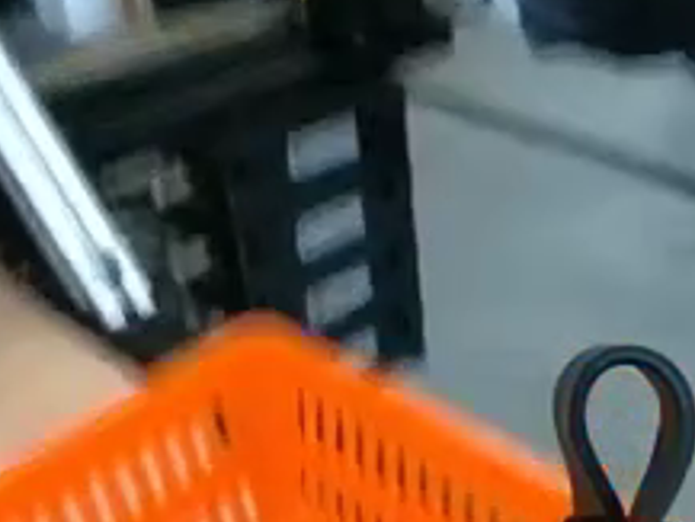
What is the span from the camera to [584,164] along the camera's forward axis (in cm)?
215.1

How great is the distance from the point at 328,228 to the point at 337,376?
0.306 meters

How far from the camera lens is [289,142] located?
20.70 inches

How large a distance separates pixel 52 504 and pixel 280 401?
0.195 ft

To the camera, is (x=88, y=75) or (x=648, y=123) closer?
(x=88, y=75)

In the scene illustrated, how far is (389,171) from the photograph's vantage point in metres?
0.568

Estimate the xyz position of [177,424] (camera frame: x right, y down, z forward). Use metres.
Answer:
(-0.040, 0.040, 0.254)

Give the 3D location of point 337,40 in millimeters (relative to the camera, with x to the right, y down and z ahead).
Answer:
(-2, -113, 560)

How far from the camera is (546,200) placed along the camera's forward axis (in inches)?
79.93

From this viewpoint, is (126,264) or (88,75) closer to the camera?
(126,264)

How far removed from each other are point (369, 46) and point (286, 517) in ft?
1.082

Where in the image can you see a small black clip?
(626, 433)

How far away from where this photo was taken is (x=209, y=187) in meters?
0.517

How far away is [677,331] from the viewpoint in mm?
1592

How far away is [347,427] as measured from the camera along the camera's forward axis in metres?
0.252

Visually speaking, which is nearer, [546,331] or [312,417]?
[312,417]

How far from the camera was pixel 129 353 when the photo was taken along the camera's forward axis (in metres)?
0.378

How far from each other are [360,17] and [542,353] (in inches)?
42.97
